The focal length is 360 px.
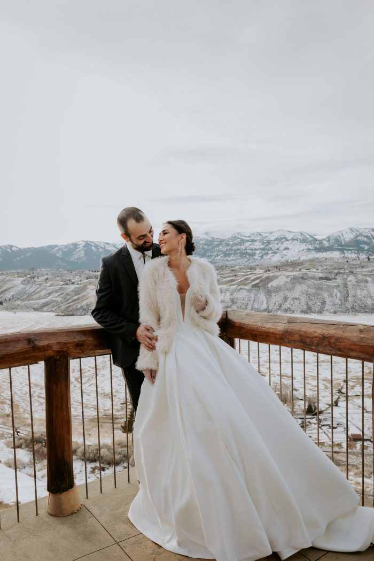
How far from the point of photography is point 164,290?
182 cm

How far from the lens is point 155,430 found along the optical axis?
1.73 meters

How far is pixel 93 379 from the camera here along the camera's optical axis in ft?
41.8

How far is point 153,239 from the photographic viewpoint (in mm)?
2008

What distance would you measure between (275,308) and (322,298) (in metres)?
3.91

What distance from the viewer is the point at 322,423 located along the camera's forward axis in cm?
722

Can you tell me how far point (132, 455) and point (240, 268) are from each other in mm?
38818

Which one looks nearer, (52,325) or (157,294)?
(157,294)

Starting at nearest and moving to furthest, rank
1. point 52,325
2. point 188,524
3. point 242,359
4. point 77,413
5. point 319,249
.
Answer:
point 188,524 → point 242,359 → point 77,413 → point 52,325 → point 319,249

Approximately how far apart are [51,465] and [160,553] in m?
0.77

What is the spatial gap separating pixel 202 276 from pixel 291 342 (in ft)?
2.17

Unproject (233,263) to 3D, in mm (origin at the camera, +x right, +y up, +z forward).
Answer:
(9542, 3381, 73438)

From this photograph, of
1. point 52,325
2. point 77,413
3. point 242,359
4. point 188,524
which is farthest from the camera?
point 52,325

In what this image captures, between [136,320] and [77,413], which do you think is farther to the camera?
[77,413]

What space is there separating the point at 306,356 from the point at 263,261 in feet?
194

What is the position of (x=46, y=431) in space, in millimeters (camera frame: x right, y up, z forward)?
(-801, -860, 2055)

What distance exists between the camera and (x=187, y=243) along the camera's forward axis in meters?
2.02

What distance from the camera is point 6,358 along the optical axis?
183cm

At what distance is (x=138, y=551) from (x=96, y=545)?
0.22 m

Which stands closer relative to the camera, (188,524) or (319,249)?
(188,524)

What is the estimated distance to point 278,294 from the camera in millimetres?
30766

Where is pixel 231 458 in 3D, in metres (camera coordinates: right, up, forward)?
(0.19, -0.74, 1.50)

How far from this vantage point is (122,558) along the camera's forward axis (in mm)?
1631
